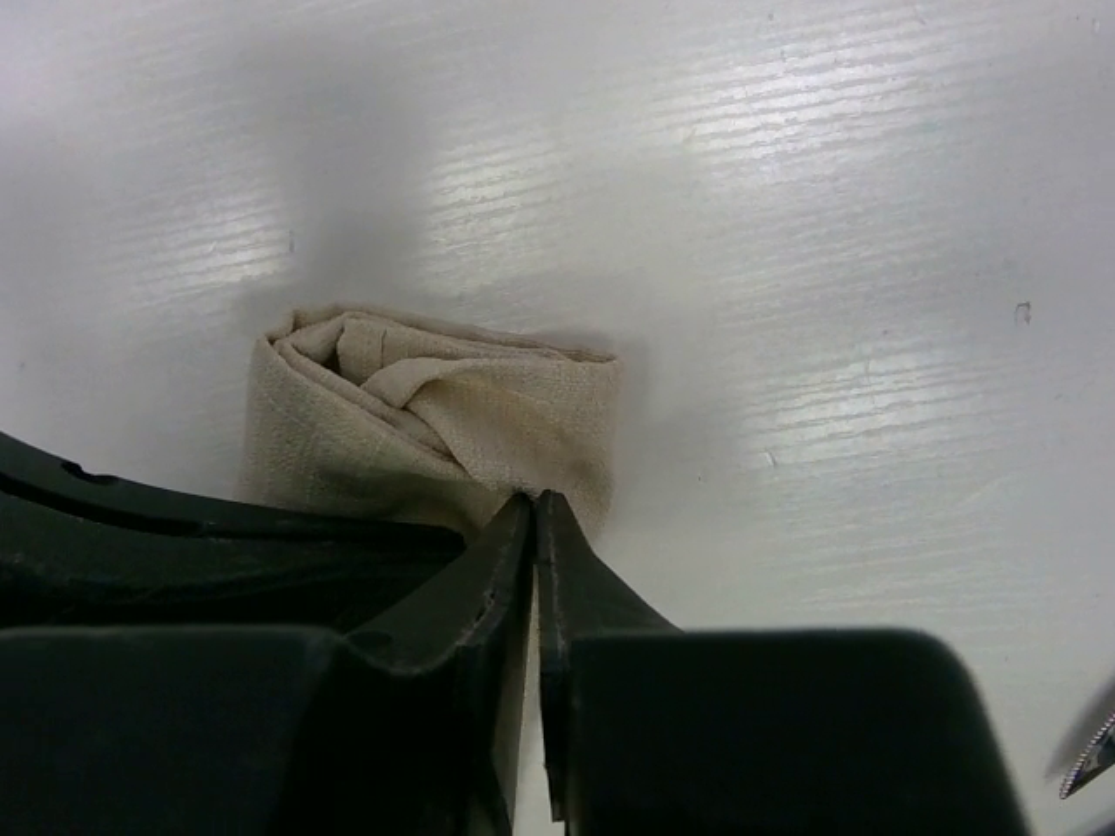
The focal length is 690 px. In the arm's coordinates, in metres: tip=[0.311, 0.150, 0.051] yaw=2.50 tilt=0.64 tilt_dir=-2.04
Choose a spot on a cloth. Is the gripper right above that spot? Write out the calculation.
Cloth: pixel (389, 413)
Spot straight below the gripper: (553, 474)
Offset right in the image ≈ -0.030 m
Offset up in the image ≈ 0.023 m
Image right, in the arm's axes = (cos(yaw), sin(yaw)) = (cos(2.50), sin(2.50)) = (-0.801, 0.598)
Image up, in the arm's axes = (-sin(yaw), cos(yaw)) = (-0.598, -0.801)
Move = offset right · image right + offset up · image up = -0.030 · (-0.801, 0.598) + 0.023 · (-0.598, -0.801) = (0.010, -0.036) m
Goal = tip + move = (0.311, 0.150) + (0.010, -0.036) = (0.321, 0.114) m
Length of the move = √(0.010² + (-0.036)²) = 0.037 m
Lined up (within 0.02 m)? 0.037 ≥ 0.02, so no
